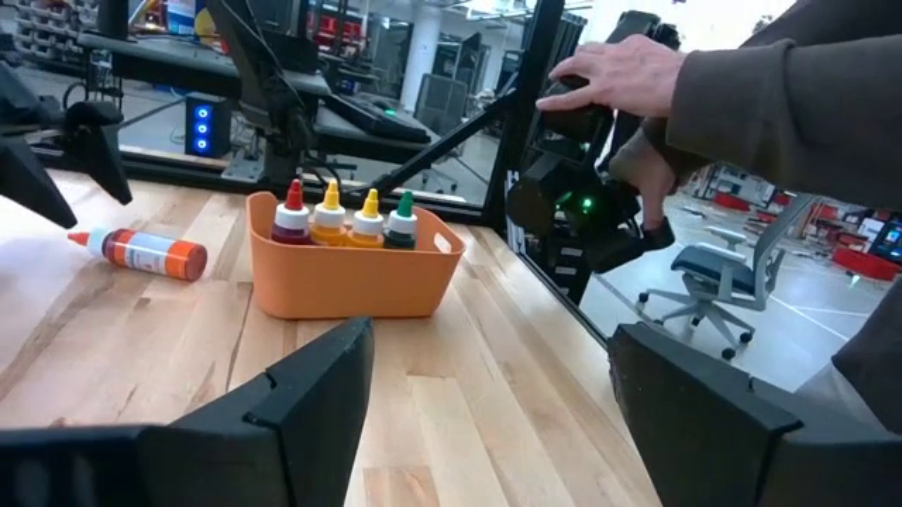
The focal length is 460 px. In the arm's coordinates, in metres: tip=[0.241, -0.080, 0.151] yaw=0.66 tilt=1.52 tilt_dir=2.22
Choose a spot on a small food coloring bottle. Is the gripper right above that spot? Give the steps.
Small food coloring bottle: at (402, 218)
Spot straight below the gripper: below the picture
Gap right in the picture ≈ -0.043 m
Gap up in the picture ≈ 0.341 m
Picture right, in the arm's axes = (cos(yaw), sin(yaw)) = (cos(0.66), sin(0.66)) = (0.790, 0.613)
Picture up, in the arm's axes = (-sin(yaw), cos(yaw)) = (-0.613, 0.790)
Move = gap right × picture right + gap up × picture up = -0.043 × (0.790, 0.613) + 0.341 × (-0.613, 0.790) = (-0.243, 0.243) m
New position = tip + move = (0.241, -0.080) + (-0.243, 0.243) = (-0.002, 0.163) m
Distance to move = √((-0.243)² + 0.243²) = 0.344 m
Lined up (within 0.02 m)? 0.344 ≥ 0.02, so no
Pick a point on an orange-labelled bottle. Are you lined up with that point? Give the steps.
Orange-labelled bottle: at (138, 251)
Spot straight below the gripper: below the picture
Gap right in the picture ≈ -0.277 m
Gap up in the picture ≈ 0.300 m
Picture right, in the arm's axes = (cos(yaw), sin(yaw)) = (cos(0.66), sin(0.66)) = (0.790, 0.613)
Picture up, in the arm's axes = (-sin(yaw), cos(yaw)) = (-0.613, 0.790)
Move = gap right × picture right + gap up × picture up = -0.277 × (0.790, 0.613) + 0.300 × (-0.613, 0.790) = (-0.403, 0.067) m
New position = tip + move = (0.241, -0.080) + (-0.403, 0.067) = (-0.162, -0.013) m
Distance to move = √((-0.403)² + 0.067²) = 0.409 m
Lined up (within 0.02 m)? 0.409 ≥ 0.02, so no
